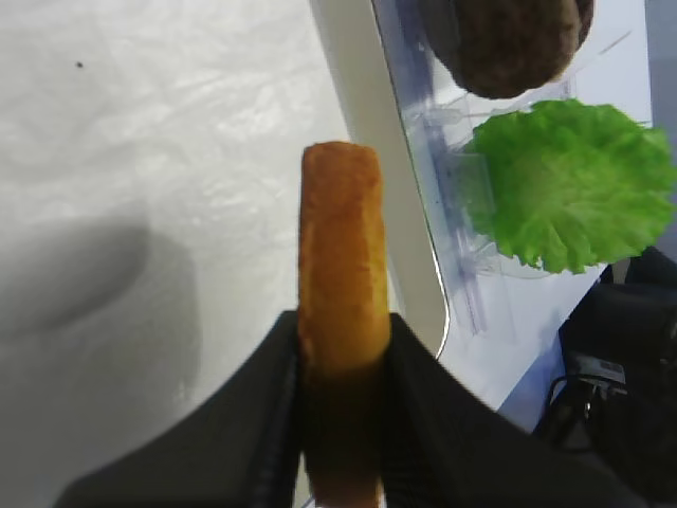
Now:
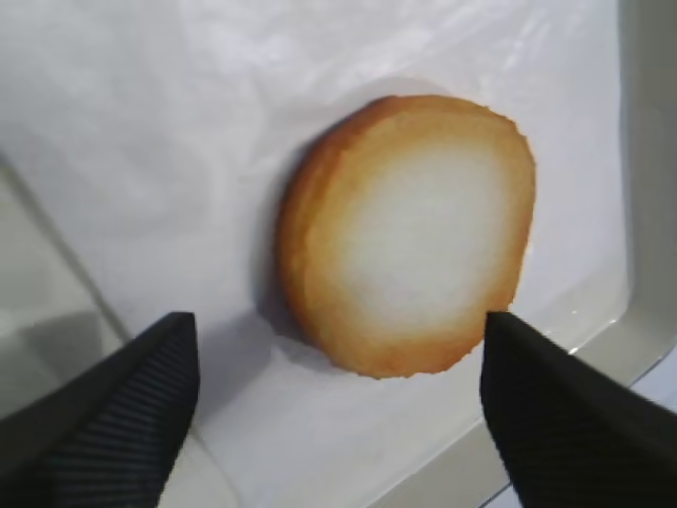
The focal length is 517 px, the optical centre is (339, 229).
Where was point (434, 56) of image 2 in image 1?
[171, 122]
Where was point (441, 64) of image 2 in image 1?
[179, 128]
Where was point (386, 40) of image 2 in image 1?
[120, 110]
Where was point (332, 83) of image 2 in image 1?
[70, 145]
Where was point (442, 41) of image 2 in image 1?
[177, 110]
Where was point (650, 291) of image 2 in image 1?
[416, 311]
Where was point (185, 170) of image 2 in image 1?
out of view
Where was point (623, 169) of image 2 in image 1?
hidden
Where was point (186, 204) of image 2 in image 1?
out of view
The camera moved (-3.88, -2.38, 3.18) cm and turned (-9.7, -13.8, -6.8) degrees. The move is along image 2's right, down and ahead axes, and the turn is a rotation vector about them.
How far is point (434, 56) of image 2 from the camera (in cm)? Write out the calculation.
In image 1: (171, 122)
Lens distortion: small
With the camera's turn undone = (171, 122) rotated by (9.7, 13.8, 6.8) degrees = (315, 21)
Disparity in x = 315 - 434 = -119 px
Pixels from centre = 315 - 339 = -24 px
Depth = (focal length × move right - pixels from centre × move ahead) / disparity = (517 × (-3.88) - (-24) × 3.18) / (-119) = (-2005.96 - (-76.32)) / (-119) = -1929.64 / (-119) = 16.2 cm
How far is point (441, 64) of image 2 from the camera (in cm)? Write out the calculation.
In image 1: (179, 128)
Lens distortion: small
With the camera's turn undone = (179, 128) rotated by (9.7, 13.8, 6.8) degrees = (322, 28)
Disparity in x = 322 - 441 = -119 px
Pixels from centre = 322 - 339 = -17 px
Depth = (focal length × move right - pixels from centre × move ahead) / disparity = (517 × (-3.88) - (-17) × 3.18) / (-119) = (-2005.96 - (-54.06)) / (-119) = -1951.9 / (-119) = 16.4 cm
